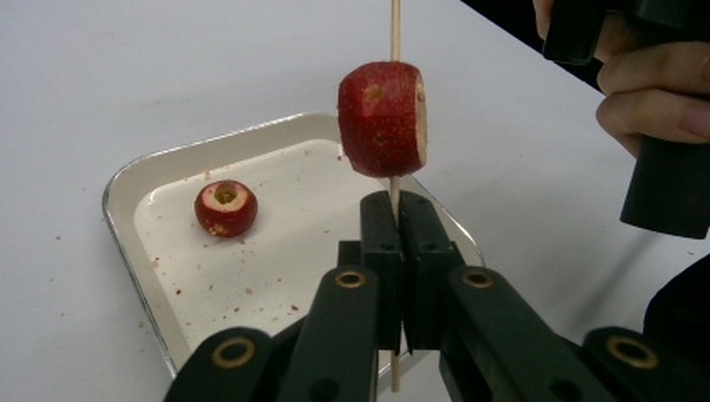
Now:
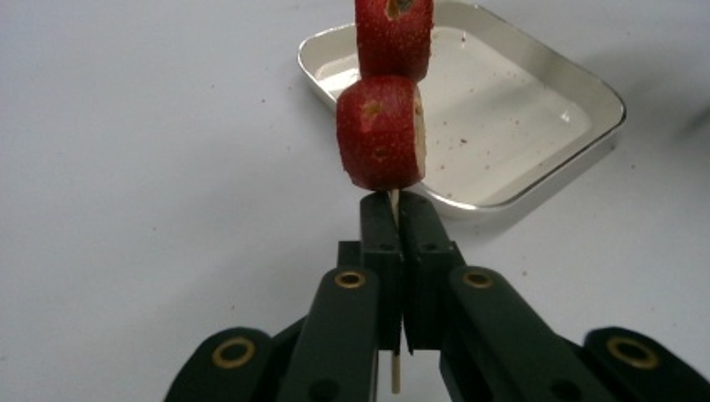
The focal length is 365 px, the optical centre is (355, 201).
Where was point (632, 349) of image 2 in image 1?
on the gripper
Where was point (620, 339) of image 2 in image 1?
on the gripper
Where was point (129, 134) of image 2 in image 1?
out of view
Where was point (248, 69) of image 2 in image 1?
[59, 188]
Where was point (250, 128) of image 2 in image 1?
[21, 281]
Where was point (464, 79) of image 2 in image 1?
[324, 214]
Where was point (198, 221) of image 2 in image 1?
out of view
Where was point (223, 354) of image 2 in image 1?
on the gripper
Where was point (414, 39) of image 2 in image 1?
moved
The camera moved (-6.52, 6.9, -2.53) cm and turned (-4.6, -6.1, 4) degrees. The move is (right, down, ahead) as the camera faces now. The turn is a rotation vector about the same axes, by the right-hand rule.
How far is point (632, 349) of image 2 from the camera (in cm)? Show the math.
Same point in image 1: it moves with the camera, so can't triangulate
Estimated depth ≈ 5.4 cm
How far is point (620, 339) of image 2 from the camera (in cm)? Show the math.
Same point in image 1: it moves with the camera, so can't triangulate
Estimated depth ≈ 5.5 cm
